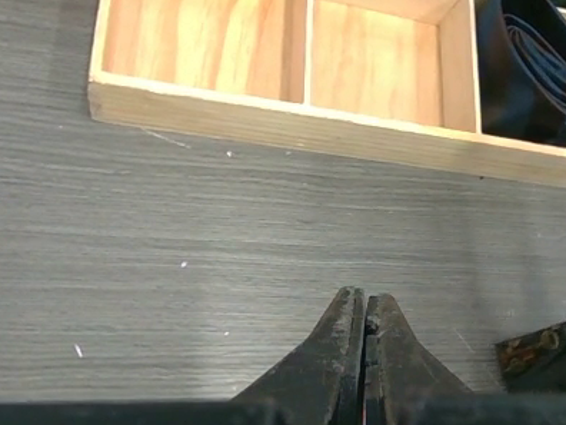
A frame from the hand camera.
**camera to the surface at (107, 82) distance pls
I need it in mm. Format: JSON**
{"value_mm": 325}

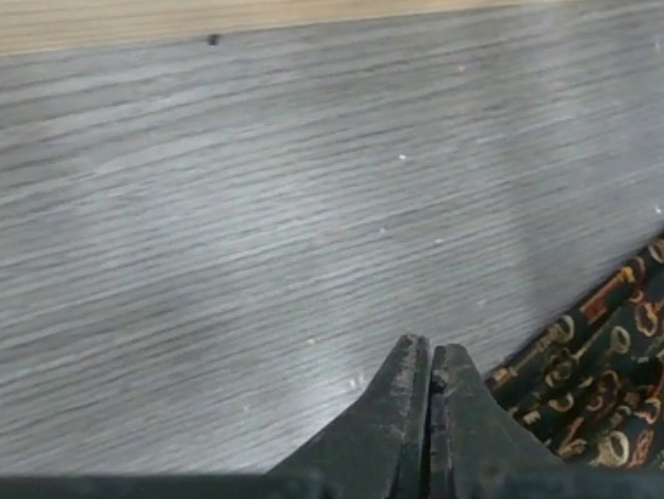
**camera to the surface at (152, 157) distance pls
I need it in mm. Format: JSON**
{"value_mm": 184}

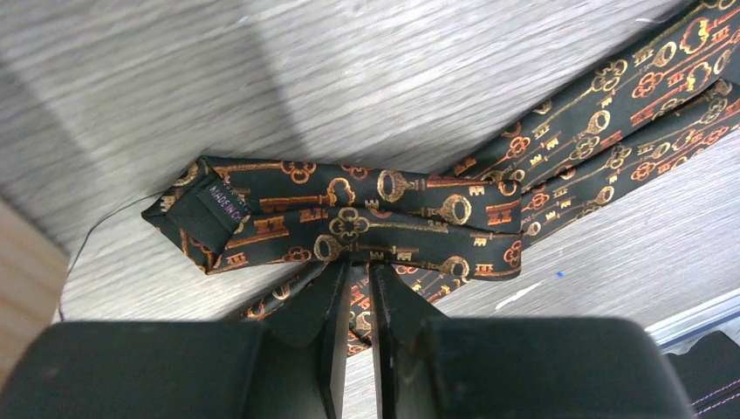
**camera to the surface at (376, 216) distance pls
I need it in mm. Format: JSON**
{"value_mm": 125}

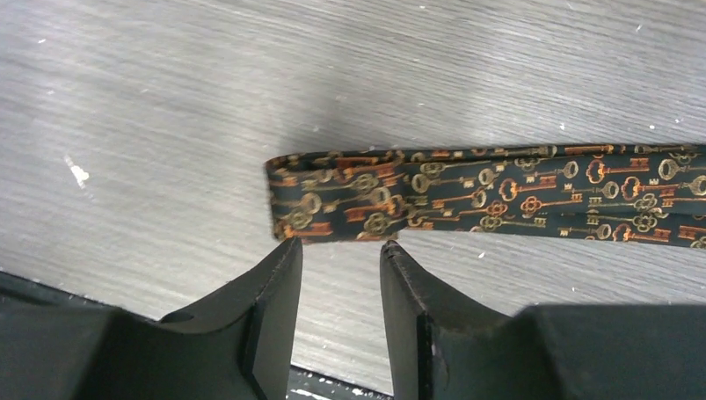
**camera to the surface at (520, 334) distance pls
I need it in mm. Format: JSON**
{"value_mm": 39}

